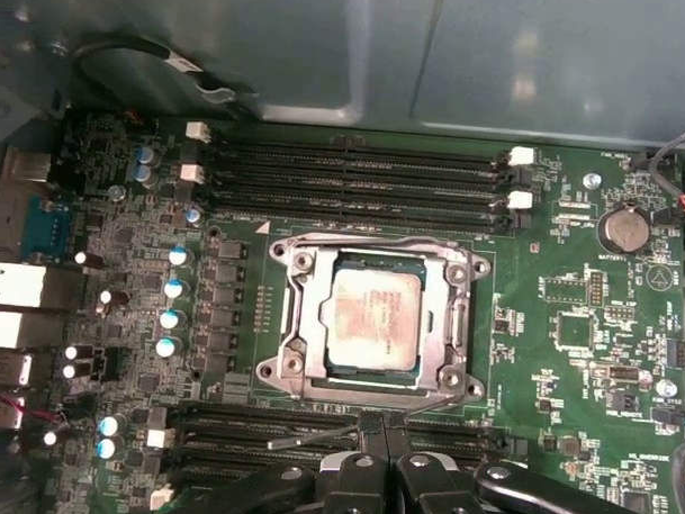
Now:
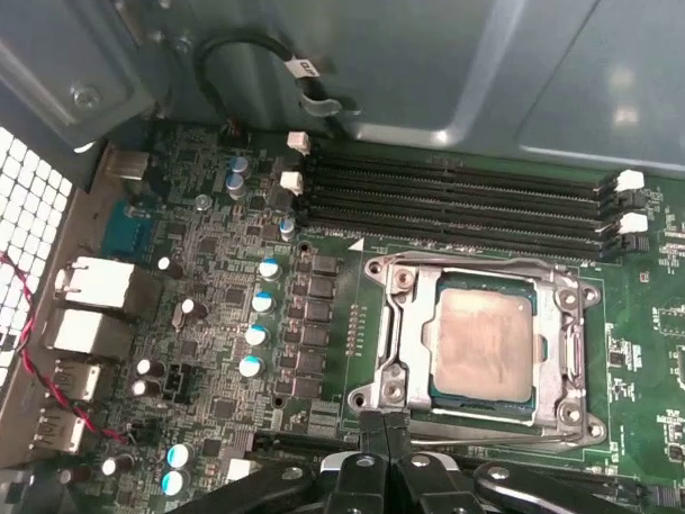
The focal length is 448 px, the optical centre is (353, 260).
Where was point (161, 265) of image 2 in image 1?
[78, 260]
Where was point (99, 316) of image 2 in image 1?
[20, 315]
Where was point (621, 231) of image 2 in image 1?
[509, 207]
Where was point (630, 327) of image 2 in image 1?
[516, 296]
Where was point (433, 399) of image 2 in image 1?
[329, 370]
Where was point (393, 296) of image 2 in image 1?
[293, 277]
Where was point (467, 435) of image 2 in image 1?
[360, 398]
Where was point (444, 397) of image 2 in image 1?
[338, 367]
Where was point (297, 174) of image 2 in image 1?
[196, 167]
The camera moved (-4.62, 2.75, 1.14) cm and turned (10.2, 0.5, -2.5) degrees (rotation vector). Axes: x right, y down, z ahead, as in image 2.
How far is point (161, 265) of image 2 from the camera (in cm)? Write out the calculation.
Same point in image 1: (78, 260)
Lens distortion: small
With the camera's turn undone = (78, 260) rotated by (-10.2, -0.5, 2.5) degrees = (67, 328)
Parallax in x = 67 - 161 = -94 px
Pixels from centre = 67 - 353 = -286 px
Depth = (focal length · move right - pixels from centre · move ahead) / parallax = (448 · (-4.62) - (-286) · 1.14) / (-94) = (-2069.76 - (-326.04)) / (-94) = -1743.72 / (-94) = 18.6 cm
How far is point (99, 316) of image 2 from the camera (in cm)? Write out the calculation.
Same point in image 1: (20, 315)
Lens distortion: small
With the camera's turn undone = (20, 315) rotated by (-10.2, -0.5, 2.5) degrees = (-2, 384)
Parallax in x = -2 - 99 = -101 px
Pixels from centre = -2 - 353 = -355 px
Depth = (focal length · move right - pixels from centre · move ahead) / parallax = (448 · (-4.62) - (-355) · 1.14) / (-101) = (-2069.76 - (-404.7)) / (-101) = -1665.06 / (-101) = 16.5 cm
